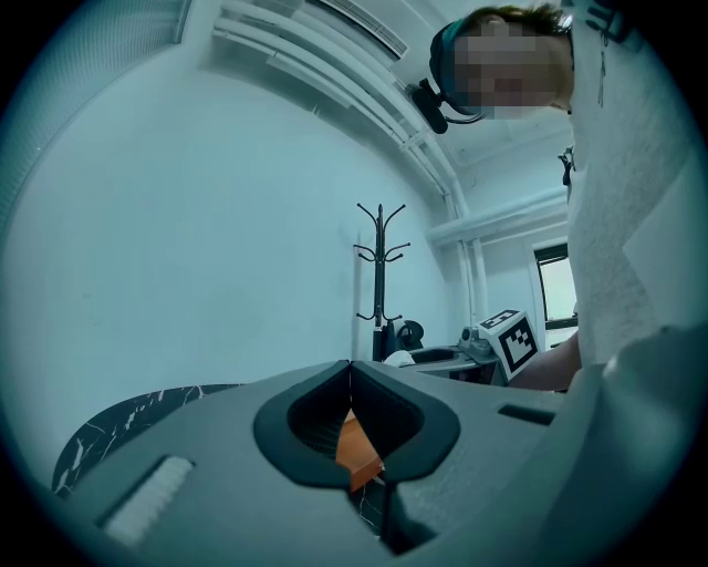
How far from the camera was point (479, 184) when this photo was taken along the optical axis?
1755mm

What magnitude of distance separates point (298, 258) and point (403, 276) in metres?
0.94

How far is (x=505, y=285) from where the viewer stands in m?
1.50

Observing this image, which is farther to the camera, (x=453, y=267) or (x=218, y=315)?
(x=453, y=267)

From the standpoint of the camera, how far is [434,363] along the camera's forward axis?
0.19 metres

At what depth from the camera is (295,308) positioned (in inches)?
31.45

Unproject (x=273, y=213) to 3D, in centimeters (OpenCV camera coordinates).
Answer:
(-41.4, -35.4, 79.8)

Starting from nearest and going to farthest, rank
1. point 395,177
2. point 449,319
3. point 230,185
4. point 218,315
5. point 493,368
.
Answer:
point 493,368, point 218,315, point 230,185, point 395,177, point 449,319

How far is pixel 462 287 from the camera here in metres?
1.74

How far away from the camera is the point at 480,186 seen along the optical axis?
1.74 m

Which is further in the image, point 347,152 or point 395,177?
point 395,177

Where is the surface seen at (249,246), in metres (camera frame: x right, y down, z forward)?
(-0.479, -0.158, 0.699)

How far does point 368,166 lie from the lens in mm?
1432

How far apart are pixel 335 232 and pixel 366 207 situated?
1.424 feet

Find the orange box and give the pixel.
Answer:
[357,450]

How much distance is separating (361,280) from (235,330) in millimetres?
776

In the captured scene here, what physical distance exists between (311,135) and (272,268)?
110.8 cm

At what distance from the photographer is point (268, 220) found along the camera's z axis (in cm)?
77.3
